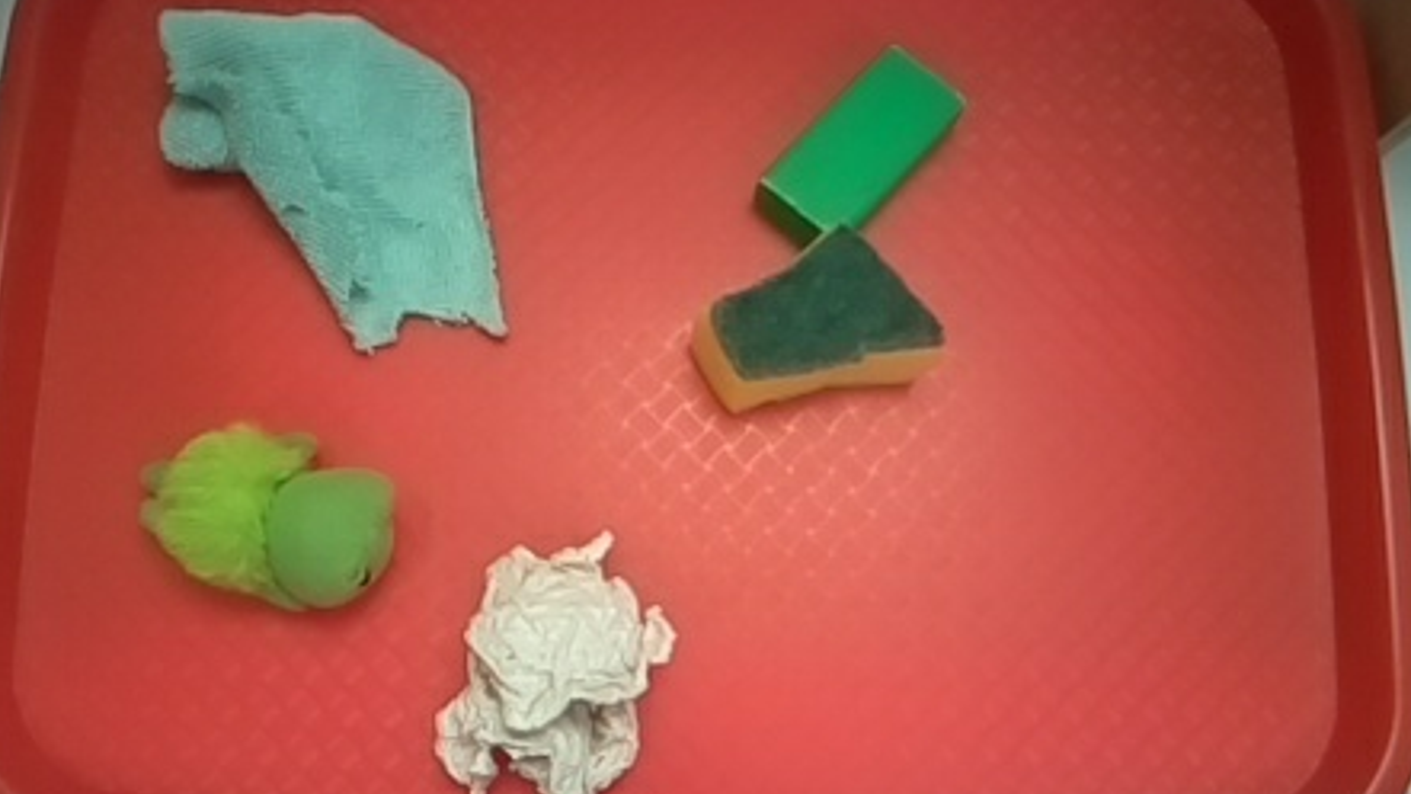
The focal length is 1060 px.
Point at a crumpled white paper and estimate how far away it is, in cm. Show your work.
Pixel: (551, 677)
Opposite edges: (522, 779), (605, 536)
Apparent size = sqrt((605 - 522)^2 + (779 - 536)^2) = 257 px
True size ≈ 6.4 cm
Depth = focal length * true size / apparent size = 1060 * 6.4 / 257 = 26.4 cm
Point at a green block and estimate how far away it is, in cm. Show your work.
Pixel: (859, 139)
Opposite edges: (786, 228), (932, 75)
Apparent size = sqrt((932 - 786)^2 + (228 - 75)^2) = 211 px
True size ≈ 6.0 cm
Depth = focal length * true size / apparent size = 1060 * 6.0 / 211 = 30.1 cm
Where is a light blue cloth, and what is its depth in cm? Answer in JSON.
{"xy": [340, 158], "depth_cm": 28.7}
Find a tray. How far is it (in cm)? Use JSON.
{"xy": [1111, 699], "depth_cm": 28.0}
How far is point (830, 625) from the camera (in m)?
0.28
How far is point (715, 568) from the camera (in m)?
0.28
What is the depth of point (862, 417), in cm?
28.8
